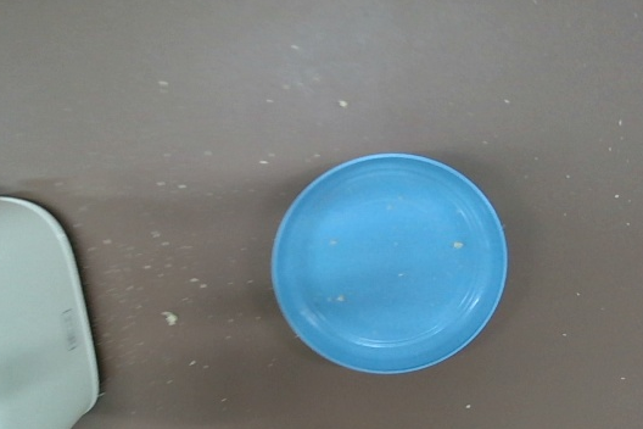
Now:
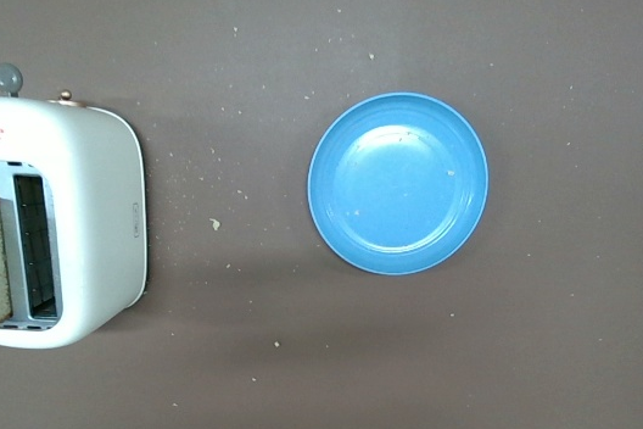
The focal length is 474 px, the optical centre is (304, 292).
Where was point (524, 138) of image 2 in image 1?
[555, 192]
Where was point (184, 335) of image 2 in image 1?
out of view
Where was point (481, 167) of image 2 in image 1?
[498, 239]
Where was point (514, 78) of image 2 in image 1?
[540, 116]
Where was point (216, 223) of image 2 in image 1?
[171, 316]
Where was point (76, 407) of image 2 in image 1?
out of view
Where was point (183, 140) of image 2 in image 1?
[119, 224]
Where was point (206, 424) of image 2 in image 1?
out of view
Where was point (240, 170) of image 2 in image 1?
[192, 254]
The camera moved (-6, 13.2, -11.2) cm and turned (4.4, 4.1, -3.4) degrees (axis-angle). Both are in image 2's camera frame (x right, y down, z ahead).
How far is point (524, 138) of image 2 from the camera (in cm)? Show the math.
Match in image 1: (555, 192)
Lens distortion: small
With the camera's turn undone = (555, 192) rotated by (-4.4, -4.1, 3.4) degrees = (515, 246)
Disparity in y = 246 - 138 = 108 px
Pixels from centre = 246 - 292 = -46 px
Depth = (focal length × move down - pixels from centre × move ahead) / disparity = (474 × 13.2 - (-46) × (-11.2)) / 108 = (6256.8 - 515.2) / 108 = 5741.6 / 108 = 53.2 cm
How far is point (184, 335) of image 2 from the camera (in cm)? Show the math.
Match in image 1: out of view, so can't triangulate
Depth by eye ≈ 60.2 cm
